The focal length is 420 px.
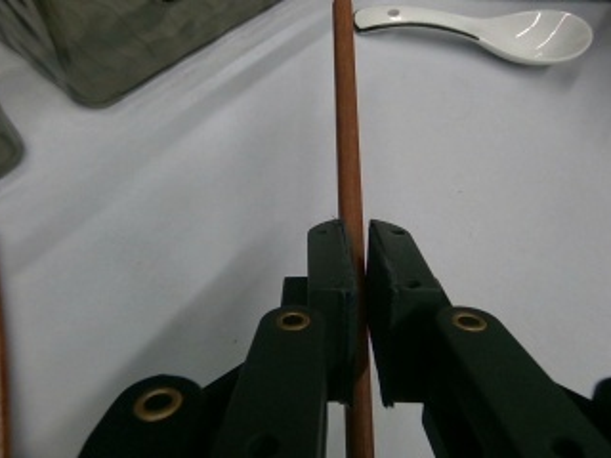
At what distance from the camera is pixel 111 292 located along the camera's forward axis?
5.30 inches

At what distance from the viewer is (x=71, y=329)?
12.8 cm

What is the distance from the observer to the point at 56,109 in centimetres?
16.1

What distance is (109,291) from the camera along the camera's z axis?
135 millimetres

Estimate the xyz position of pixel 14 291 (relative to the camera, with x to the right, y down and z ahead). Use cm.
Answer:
(-8.9, 1.9, 12.9)

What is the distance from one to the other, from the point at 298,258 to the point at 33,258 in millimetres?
87

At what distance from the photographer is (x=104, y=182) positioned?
15.1 centimetres

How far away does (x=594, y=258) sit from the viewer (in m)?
0.18

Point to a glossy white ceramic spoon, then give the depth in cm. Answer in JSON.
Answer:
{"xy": [497, 33], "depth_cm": 22.5}

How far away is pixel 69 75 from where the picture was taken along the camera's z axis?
0.15 m

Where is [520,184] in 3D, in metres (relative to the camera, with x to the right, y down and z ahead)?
(0.102, -0.021, 0.193)

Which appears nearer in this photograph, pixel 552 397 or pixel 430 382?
pixel 552 397

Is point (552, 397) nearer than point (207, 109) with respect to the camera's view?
Yes

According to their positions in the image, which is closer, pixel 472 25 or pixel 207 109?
pixel 207 109

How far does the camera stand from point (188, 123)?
0.17 metres

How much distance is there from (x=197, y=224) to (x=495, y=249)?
122mm

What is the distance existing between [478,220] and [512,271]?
0.085 feet

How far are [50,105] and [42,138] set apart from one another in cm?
1.5
